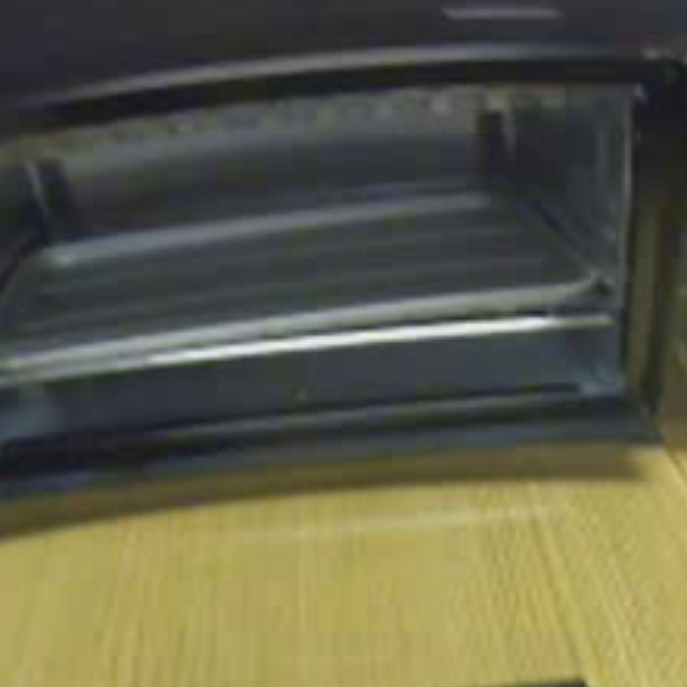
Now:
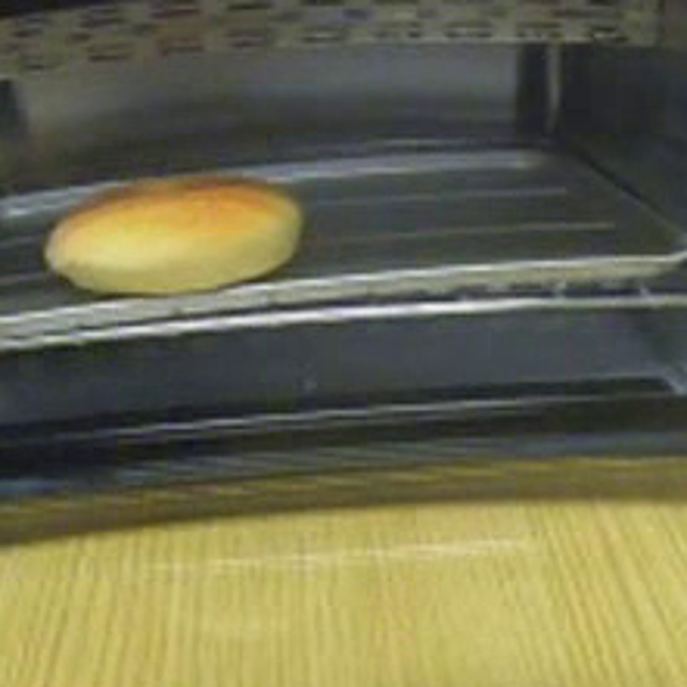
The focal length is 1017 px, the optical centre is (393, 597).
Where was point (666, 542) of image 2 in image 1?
[579, 511]
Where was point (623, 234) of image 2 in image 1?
[545, 266]
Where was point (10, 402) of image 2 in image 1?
[69, 414]
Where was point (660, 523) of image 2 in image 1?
[576, 496]
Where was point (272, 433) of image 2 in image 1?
[271, 436]
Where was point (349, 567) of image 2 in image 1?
[331, 535]
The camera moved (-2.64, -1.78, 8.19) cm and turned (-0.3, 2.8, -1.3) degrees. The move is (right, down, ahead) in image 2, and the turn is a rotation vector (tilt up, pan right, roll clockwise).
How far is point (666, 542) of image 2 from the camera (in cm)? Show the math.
In image 1: (579, 511)
Lens distortion: too large to triangulate
Depth by eye ≈ 27.1 cm
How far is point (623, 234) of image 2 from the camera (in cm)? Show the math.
In image 1: (545, 266)
Lens distortion: too large to triangulate
Depth by eye ≈ 27.8 cm
